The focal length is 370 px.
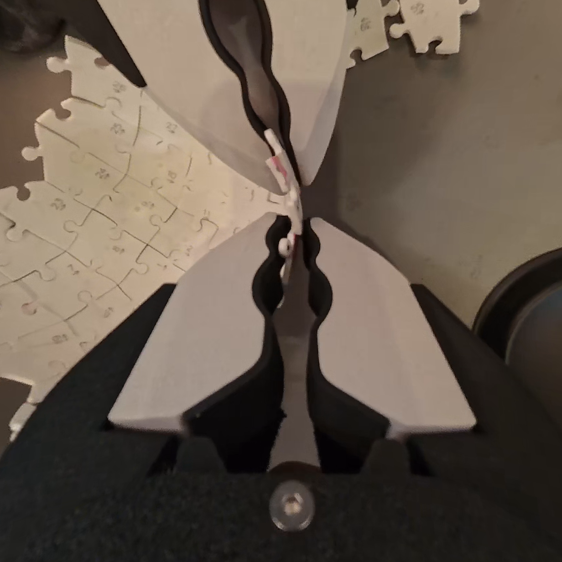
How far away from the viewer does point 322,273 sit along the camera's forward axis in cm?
9.8

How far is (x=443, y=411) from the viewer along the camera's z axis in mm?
66

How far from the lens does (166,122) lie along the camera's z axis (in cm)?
15.7

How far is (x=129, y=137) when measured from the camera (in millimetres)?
159

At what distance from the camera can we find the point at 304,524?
0.052 metres

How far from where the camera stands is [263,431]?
185 mm

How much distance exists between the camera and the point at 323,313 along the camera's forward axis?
0.103m

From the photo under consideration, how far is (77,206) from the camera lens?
164mm
